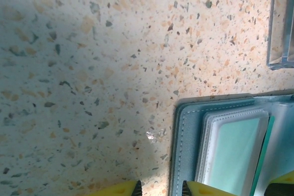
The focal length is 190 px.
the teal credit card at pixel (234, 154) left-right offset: right: 4.3 cm
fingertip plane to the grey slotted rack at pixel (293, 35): 6.1 cm
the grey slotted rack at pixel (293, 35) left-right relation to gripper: right
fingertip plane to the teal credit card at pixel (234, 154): 2.8 cm
